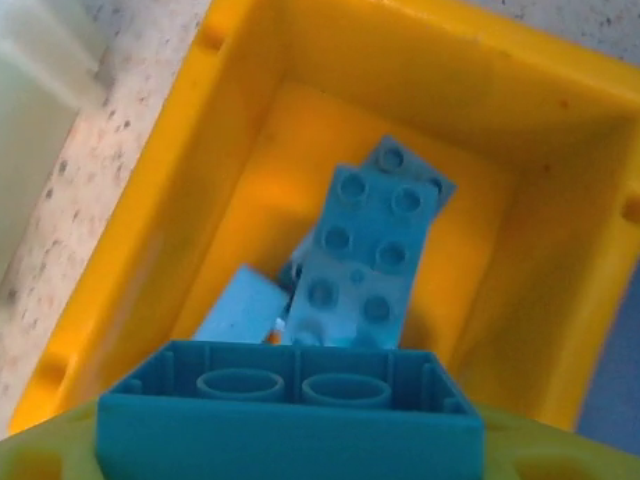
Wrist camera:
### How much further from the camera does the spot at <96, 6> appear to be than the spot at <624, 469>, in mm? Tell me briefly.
148 millimeters behind.

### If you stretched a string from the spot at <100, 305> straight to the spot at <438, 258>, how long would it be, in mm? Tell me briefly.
Straight line: 124 millimeters.

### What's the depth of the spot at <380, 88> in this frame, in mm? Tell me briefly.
Approximately 181 millimeters.

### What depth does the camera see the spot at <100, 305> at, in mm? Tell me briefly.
It's about 125 millimeters away.

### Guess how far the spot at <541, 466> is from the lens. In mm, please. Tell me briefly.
Looks like 67 millimeters.

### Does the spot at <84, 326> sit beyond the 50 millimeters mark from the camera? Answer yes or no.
Yes.

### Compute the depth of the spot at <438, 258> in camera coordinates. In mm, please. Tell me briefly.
Looks like 205 millimeters.

